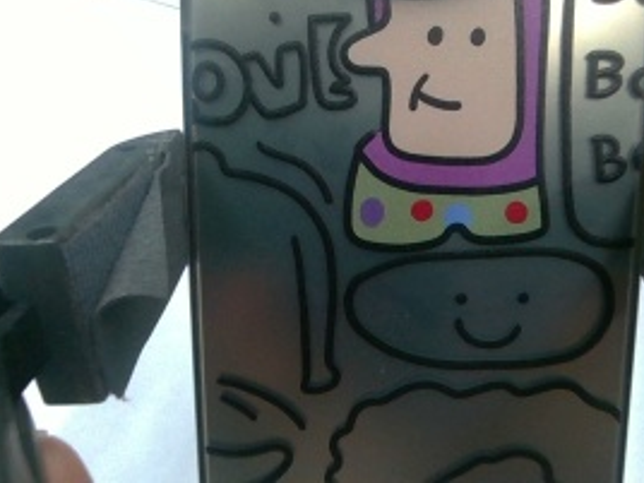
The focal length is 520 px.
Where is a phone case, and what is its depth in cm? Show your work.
Position in the image: (414, 102)
Edge pixels: (191, 194), (637, 194)
Apparent size = 637 − 191 = 446 px
True size ≈ 7.4 cm
Depth = focal length × true size / apparent size = 520 × 7.4 / 446 = 8.6 cm
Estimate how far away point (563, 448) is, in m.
0.09
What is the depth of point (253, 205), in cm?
8.5
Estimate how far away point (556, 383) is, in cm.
8.9
